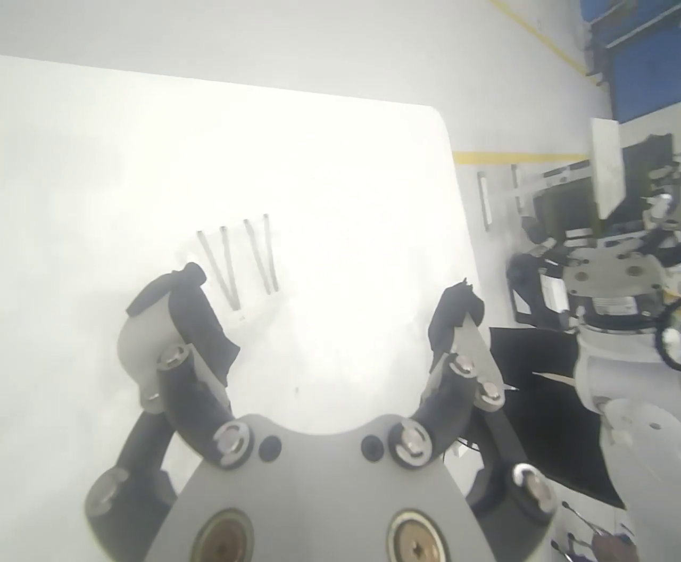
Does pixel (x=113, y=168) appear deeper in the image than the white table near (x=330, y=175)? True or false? False
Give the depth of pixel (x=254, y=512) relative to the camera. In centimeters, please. 4.9
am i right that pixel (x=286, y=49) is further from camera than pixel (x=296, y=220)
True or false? True
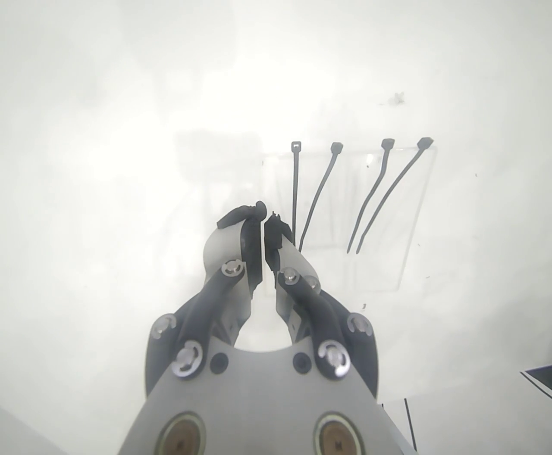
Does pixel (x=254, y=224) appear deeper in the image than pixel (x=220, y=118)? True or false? False
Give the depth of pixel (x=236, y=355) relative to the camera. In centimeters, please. 6.1
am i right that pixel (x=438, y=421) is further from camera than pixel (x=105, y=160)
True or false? True
